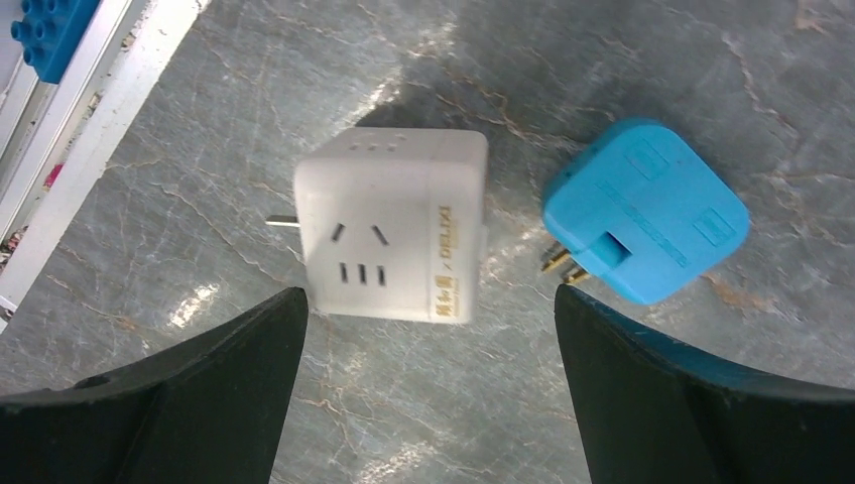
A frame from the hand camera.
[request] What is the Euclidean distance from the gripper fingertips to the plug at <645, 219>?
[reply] 8.6 centimetres
